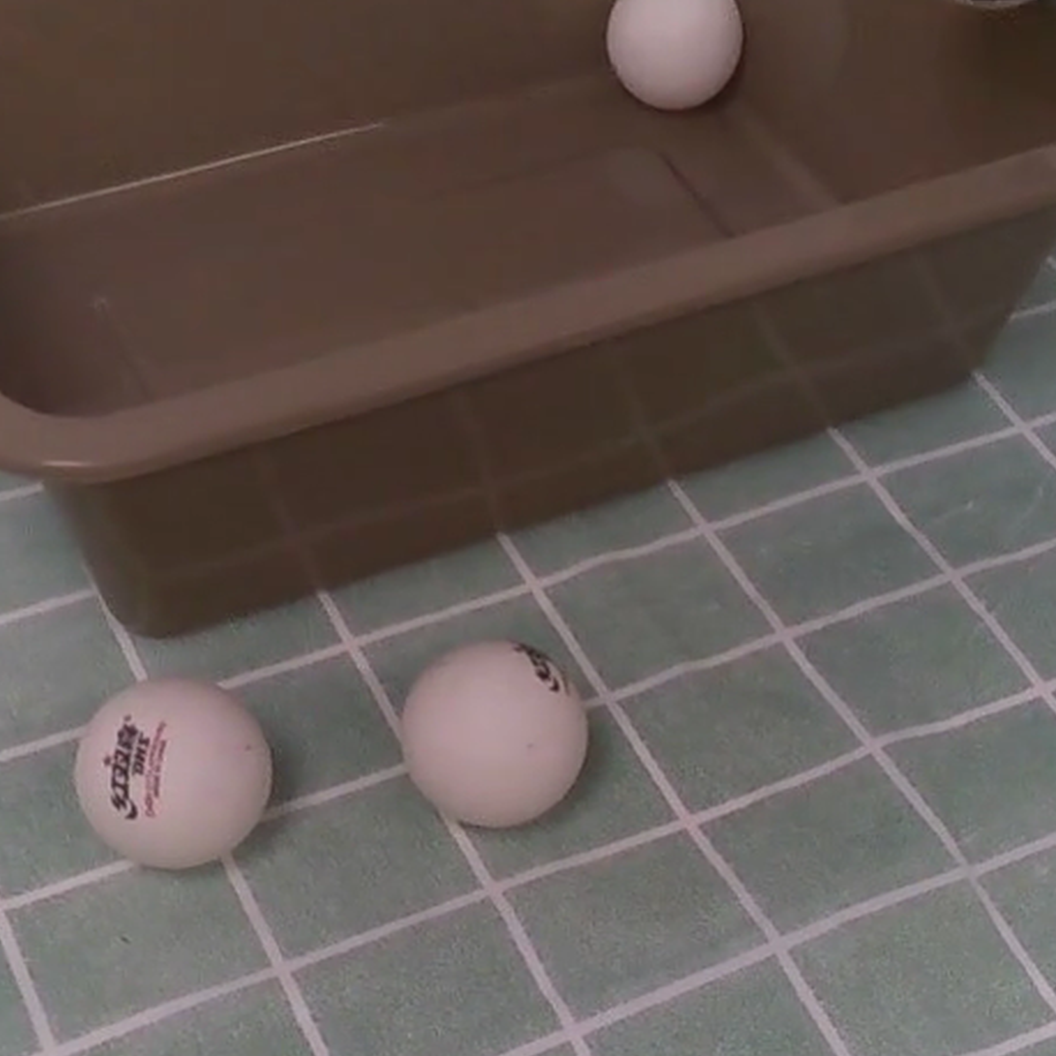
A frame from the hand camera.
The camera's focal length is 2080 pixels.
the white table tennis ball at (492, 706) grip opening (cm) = 4
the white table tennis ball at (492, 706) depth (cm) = 43
